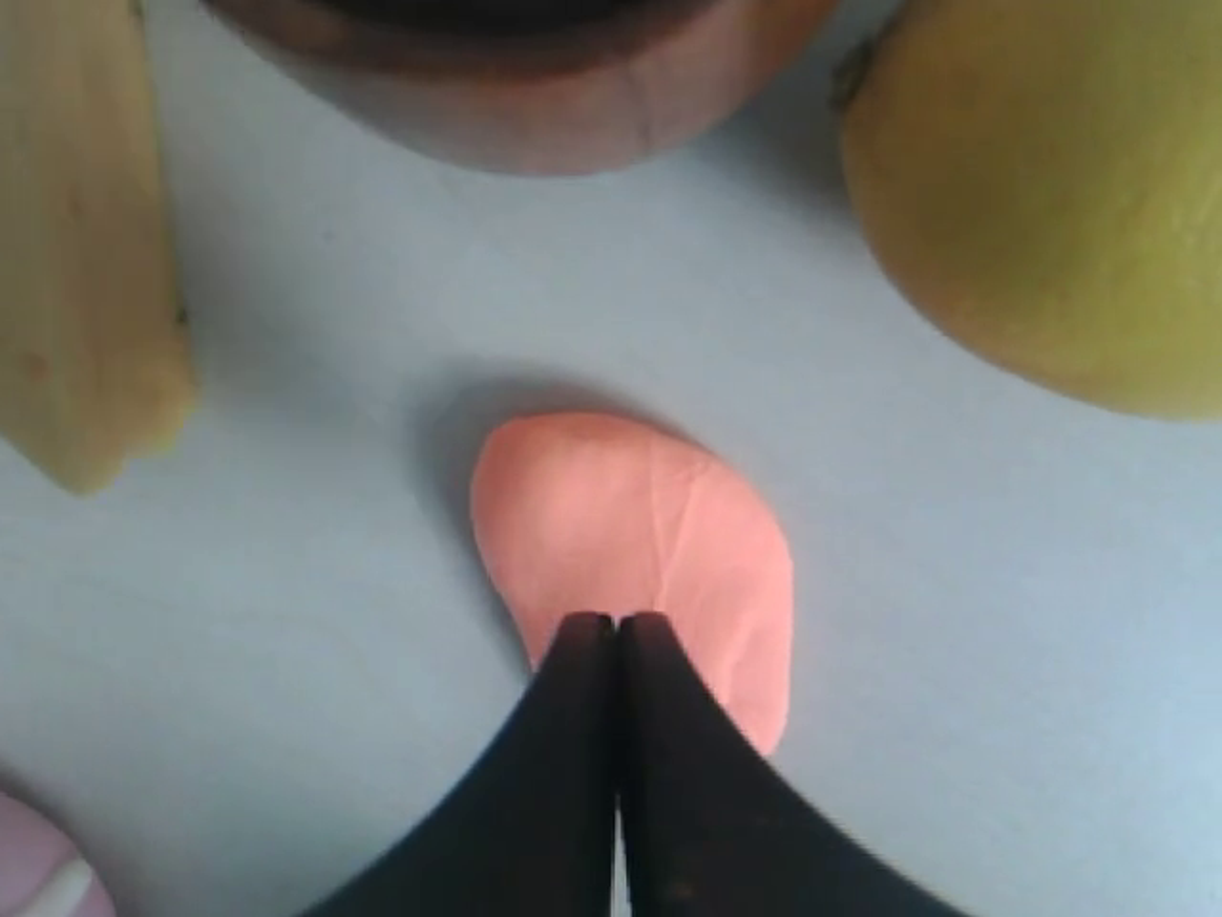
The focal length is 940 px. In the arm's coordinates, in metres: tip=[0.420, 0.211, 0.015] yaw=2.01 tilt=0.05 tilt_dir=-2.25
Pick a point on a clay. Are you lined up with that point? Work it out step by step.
Clay: at (604, 514)
Where the gripper would land: (620, 589)
Gap right in the picture ≈ -0.003 m
Gap up in the picture ≈ 0.012 m
Picture right, in the arm's axes = (cos(yaw), sin(yaw)) = (cos(2.01), sin(2.01)) = (-0.425, 0.905)
Picture up, in the arm's axes = (-sin(yaw), cos(yaw)) = (-0.905, -0.425)
Move = gap right × picture right + gap up × picture up = -0.003 × (-0.425, 0.905) + 0.012 × (-0.905, -0.425) = (-0.010, -0.008) m
New position = tip + move = (0.420, 0.211) + (-0.010, -0.008) = (0.410, 0.203) m
Length of the move = √((-0.010)² + (-0.008)²) = 0.013 m
Lined up (within 0.02 m)? 0.013 < 0.02, so yes
